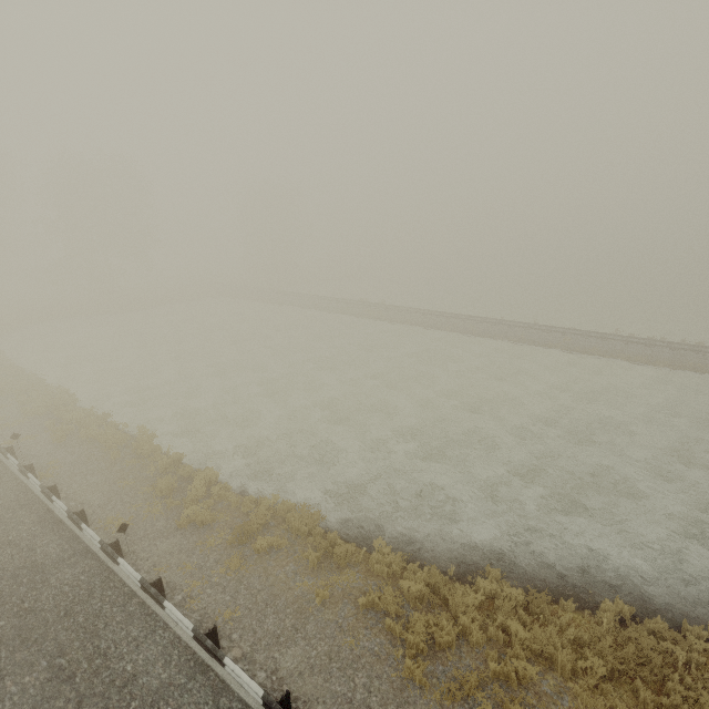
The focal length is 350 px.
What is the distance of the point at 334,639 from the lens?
7.95 m

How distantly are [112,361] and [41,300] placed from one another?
94.3 feet

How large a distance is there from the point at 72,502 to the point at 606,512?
18176 mm

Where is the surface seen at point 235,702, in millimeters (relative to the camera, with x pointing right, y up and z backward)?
(-2262, -6619, -6734)

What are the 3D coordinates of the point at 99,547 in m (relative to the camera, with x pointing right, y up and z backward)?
(-6.70, -5.07, -9.30)

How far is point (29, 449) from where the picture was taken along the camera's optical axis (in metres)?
14.8

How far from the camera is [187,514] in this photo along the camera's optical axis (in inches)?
450

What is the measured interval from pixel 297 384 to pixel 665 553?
18144mm

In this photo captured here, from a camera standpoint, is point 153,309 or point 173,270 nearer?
point 153,309

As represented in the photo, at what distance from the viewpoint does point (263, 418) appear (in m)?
18.5

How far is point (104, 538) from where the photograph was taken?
10469mm

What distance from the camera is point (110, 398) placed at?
20531 millimetres

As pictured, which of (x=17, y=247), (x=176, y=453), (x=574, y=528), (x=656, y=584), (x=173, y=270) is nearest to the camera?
(x=656, y=584)

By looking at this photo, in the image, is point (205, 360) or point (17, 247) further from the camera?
point (17, 247)

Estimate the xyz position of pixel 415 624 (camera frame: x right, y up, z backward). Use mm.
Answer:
(1373, -6025, -7918)

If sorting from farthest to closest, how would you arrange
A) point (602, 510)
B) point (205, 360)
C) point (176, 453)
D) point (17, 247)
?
point (17, 247) > point (205, 360) > point (176, 453) > point (602, 510)

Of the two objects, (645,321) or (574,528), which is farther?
(645,321)

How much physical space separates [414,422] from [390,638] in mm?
10846

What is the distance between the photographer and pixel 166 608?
777 cm
